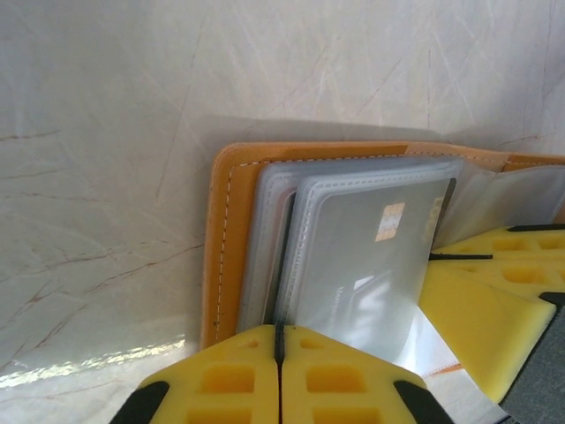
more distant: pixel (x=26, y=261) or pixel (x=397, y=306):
pixel (x=397, y=306)
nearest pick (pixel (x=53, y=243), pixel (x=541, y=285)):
pixel (x=53, y=243)
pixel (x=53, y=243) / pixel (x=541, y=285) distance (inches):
4.6
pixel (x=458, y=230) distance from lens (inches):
4.8
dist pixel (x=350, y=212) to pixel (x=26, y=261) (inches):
2.7
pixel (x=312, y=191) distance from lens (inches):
3.0
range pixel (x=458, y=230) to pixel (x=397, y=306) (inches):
1.4
